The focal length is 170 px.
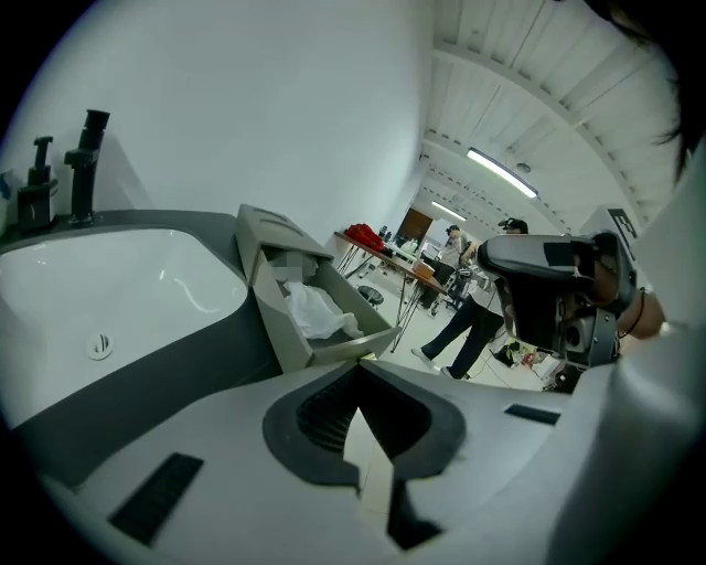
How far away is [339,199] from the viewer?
41.27 inches

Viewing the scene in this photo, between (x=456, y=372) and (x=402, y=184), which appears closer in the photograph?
(x=456, y=372)

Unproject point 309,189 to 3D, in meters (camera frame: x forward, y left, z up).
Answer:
(0.723, 0.216, 0.435)

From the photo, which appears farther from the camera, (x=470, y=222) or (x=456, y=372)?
(x=470, y=222)

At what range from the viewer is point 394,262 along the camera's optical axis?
1304 mm

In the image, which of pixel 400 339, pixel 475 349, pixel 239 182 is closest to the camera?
pixel 239 182

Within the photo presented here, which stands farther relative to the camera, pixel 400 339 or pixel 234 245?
pixel 400 339

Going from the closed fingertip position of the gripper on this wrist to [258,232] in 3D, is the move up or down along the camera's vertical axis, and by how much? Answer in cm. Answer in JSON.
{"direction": "up", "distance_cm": 11.7}

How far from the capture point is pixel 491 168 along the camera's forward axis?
1.654 m

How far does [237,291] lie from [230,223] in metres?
0.297

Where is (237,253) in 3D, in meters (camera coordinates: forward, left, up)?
(0.264, 0.212, 0.049)

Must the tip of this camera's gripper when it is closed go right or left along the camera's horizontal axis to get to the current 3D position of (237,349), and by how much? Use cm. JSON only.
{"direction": "left", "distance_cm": 11.3}

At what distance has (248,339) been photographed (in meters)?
0.140

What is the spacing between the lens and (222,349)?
0.381ft

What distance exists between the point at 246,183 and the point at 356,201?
105.4cm

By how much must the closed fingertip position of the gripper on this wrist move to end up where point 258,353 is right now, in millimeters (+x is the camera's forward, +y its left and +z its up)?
(23, 96, -14)

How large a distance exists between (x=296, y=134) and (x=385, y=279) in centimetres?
325.0

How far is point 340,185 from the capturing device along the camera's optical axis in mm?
970

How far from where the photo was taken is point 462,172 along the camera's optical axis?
2856 millimetres

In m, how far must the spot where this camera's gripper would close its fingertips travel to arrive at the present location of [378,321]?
0.101

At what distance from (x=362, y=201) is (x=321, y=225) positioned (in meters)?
0.635

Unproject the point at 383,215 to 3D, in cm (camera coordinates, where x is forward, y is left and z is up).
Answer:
(259.2, -46.7, 105.2)

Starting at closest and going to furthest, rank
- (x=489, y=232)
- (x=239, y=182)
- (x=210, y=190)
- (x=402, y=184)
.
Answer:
(x=210, y=190) < (x=239, y=182) < (x=402, y=184) < (x=489, y=232)

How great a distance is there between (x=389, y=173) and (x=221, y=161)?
6.191 ft

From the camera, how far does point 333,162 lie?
0.767m

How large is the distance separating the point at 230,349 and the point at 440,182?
15.917ft

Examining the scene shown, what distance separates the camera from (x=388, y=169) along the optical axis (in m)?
1.631
